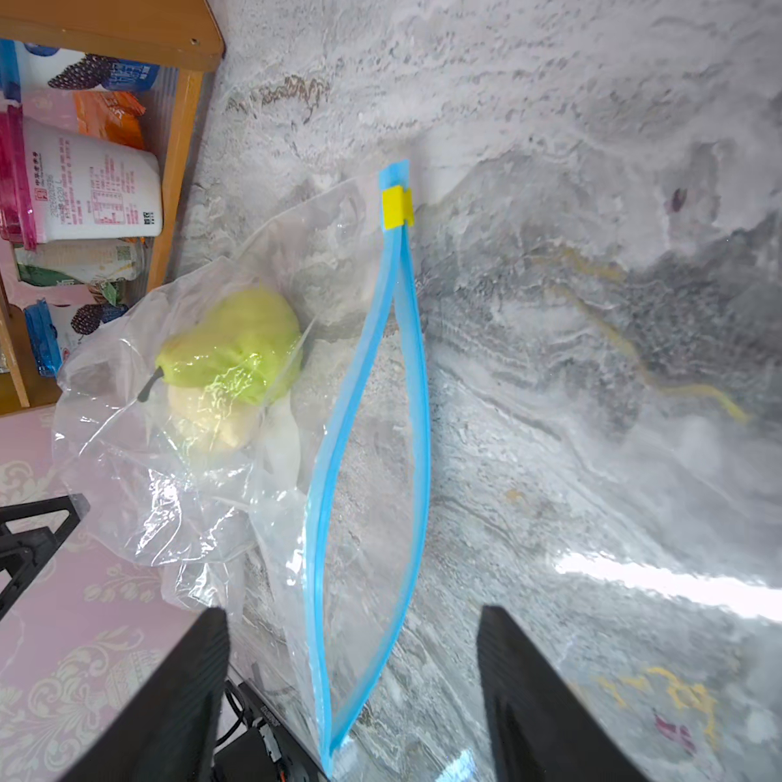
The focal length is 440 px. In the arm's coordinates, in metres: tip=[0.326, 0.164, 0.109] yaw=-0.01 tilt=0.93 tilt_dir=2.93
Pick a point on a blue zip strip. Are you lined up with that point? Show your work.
Blue zip strip: at (405, 279)
Where the gripper would land if lowered vertically: (579, 487)
Offset right in the image ≈ -0.078 m
Offset up in the image ≈ 0.061 m
Image right, in the arm's axes = (cos(yaw), sin(yaw)) = (cos(-0.01), sin(-0.01)) = (1.000, -0.010)
Image up, in the arm's axes = (-sin(yaw), cos(yaw)) = (0.010, 1.000)
Move = offset right * image right + offset up * image up = -0.078 * (1.000, -0.010) + 0.061 * (0.010, 1.000) = (-0.077, 0.062) m
Target = tip + move = (0.326, 0.164) + (-0.077, 0.062) = (0.249, 0.226) m
Distance to move = sqrt((-0.077)^2 + 0.062^2) = 0.099 m
Lined up (within 0.02 m)? 0.099 >= 0.02, so no
